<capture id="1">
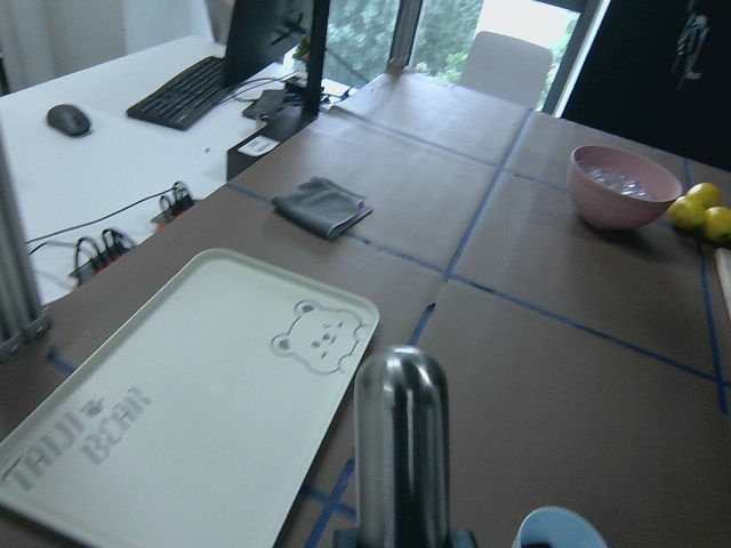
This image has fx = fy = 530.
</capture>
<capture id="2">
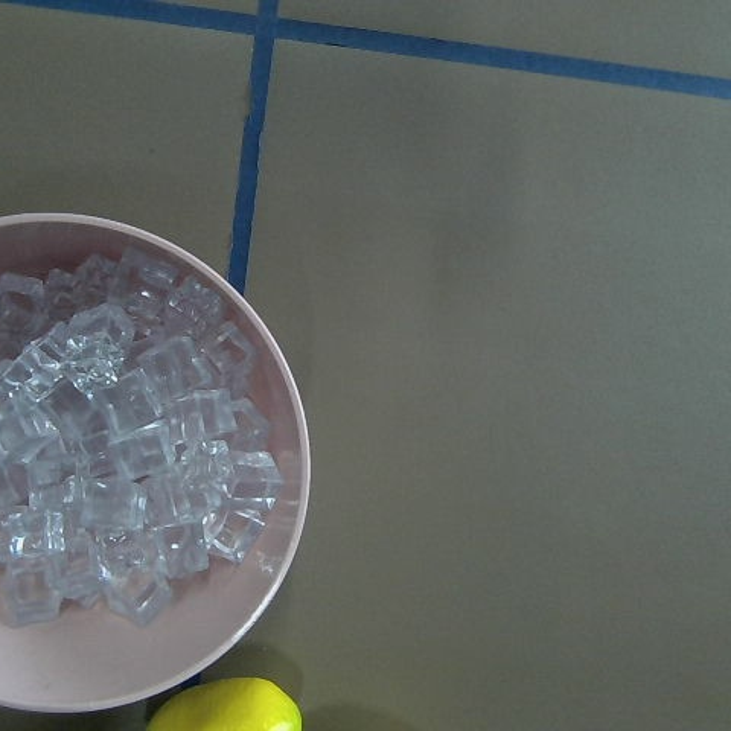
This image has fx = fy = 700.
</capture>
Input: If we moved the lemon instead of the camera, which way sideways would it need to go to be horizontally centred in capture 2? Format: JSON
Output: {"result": "right"}
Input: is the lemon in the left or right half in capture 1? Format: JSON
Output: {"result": "right"}
